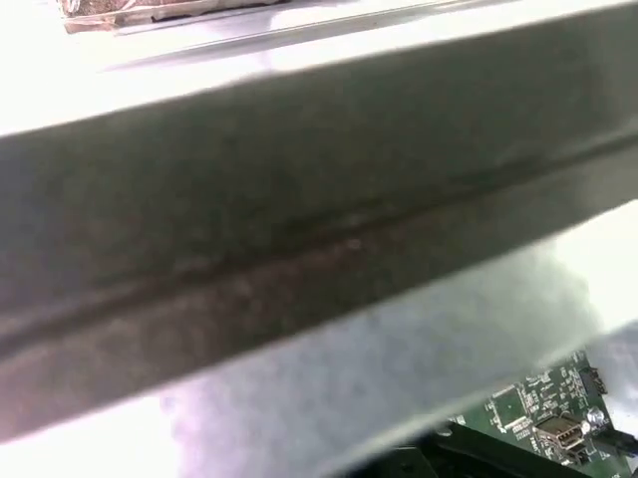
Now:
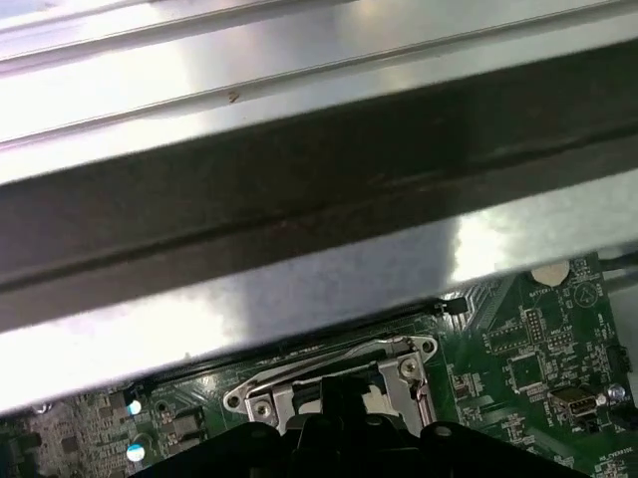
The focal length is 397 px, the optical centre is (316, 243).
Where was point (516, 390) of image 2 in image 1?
[502, 429]
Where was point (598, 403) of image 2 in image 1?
[584, 432]
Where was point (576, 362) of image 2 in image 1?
[554, 390]
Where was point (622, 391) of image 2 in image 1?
[601, 415]
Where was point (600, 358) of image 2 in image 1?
[575, 382]
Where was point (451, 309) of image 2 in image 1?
hidden
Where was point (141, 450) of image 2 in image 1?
out of view
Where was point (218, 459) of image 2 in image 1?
on the gripper
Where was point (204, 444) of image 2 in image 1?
on the gripper
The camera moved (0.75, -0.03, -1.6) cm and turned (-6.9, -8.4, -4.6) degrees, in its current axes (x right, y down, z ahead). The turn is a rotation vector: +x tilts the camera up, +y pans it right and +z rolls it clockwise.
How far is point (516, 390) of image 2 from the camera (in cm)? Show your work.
Match in image 1: (502, 429)
Lens distortion: small
Without the rotation = (502, 429) rotated by (6.9, 8.4, 4.6) degrees = (552, 402)
Disparity in x = 552 - 516 = 36 px
Pixels from centre = 552 - 316 = 236 px
Depth = (focal length * move right - pixels from centre * move ahead) / disparity = (397 * 0.75 - 236 * (-1.6)) / 36 = (297.75 - (-377.6)) / 36 = 675.35 / 36 = 18.8 cm
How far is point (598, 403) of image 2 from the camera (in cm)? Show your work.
Match in image 1: (584, 432)
Lens distortion: small
Without the rotation = (584, 432) rotated by (6.9, 8.4, 4.6) degrees = (644, 418)
Disparity in x = 644 - 598 = 46 px
Pixels from centre = 644 - 316 = 328 px
Depth = (focal length * move right - pixels from centre * move ahead) / disparity = (397 * 0.75 - 328 * (-1.6)) / 46 = (297.75 - (-524.8)) / 46 = 822.55 / 46 = 17.9 cm
